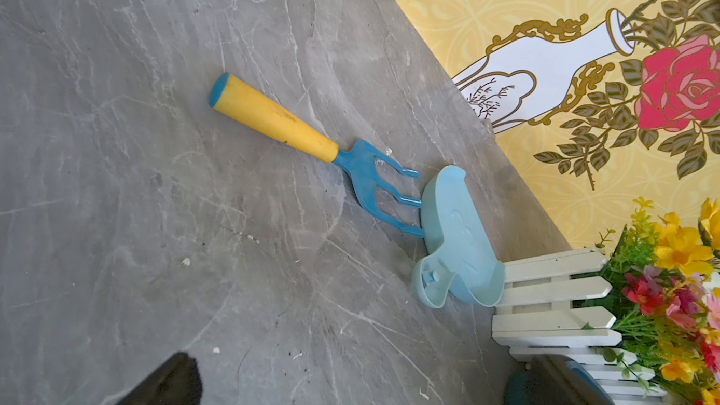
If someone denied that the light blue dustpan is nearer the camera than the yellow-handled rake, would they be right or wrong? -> right
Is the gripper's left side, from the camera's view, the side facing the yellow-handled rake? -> yes
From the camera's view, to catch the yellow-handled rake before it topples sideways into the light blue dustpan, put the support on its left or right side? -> right
